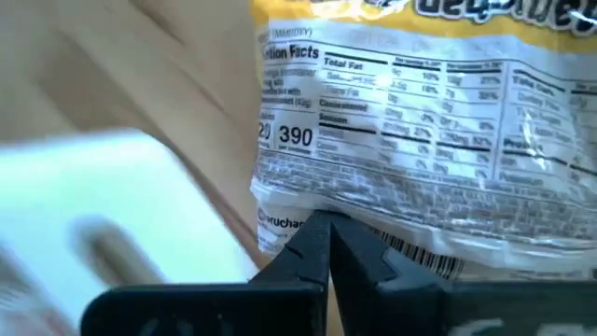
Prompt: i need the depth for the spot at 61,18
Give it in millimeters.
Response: 137 millimeters

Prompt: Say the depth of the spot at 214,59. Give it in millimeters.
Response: 127 millimeters

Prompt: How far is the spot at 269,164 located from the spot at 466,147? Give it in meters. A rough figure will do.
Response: 0.06 meters

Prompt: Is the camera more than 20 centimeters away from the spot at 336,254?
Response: no

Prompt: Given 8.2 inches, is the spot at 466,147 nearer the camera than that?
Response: yes

